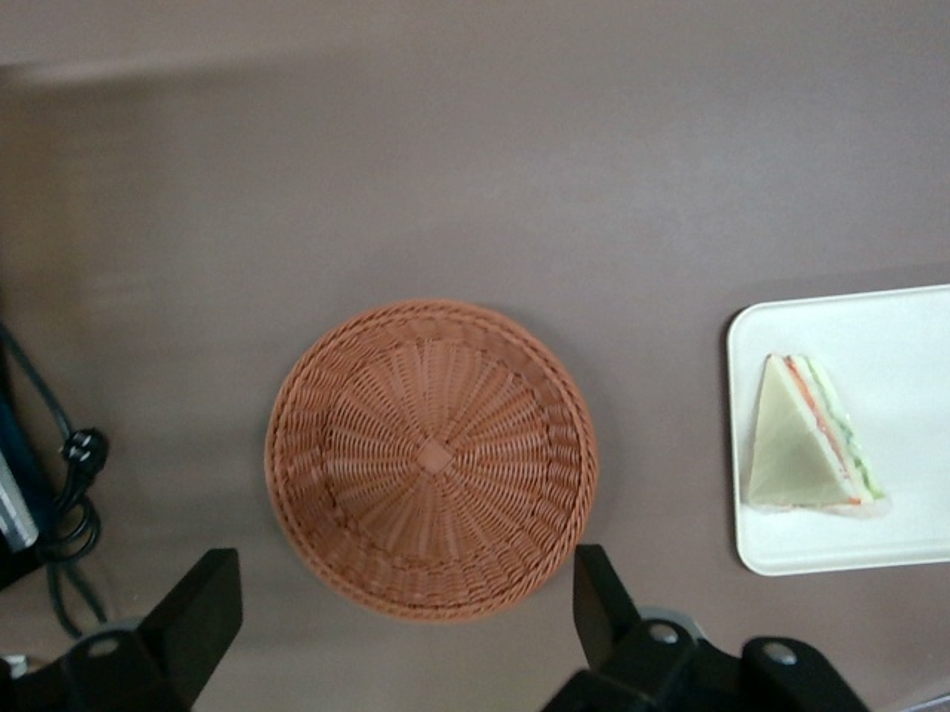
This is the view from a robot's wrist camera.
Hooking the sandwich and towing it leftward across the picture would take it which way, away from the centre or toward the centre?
toward the centre
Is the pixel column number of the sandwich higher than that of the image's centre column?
yes
